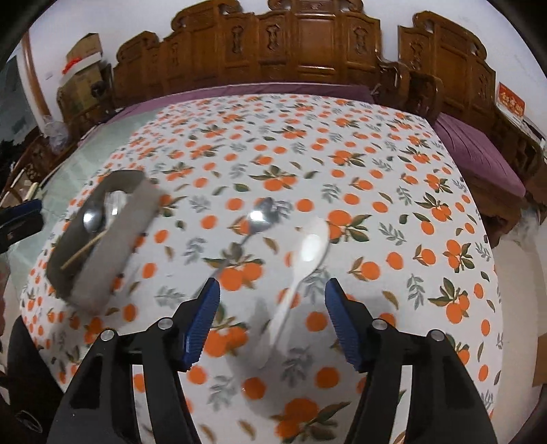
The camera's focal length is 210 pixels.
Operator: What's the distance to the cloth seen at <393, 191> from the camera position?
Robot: 10.2 inches
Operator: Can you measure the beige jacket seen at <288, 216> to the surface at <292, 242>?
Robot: I can't see the beige jacket here.
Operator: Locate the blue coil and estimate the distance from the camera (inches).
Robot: I can't tell, because I don't see any blue coil.
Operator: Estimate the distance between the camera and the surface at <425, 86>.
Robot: 18.4 inches
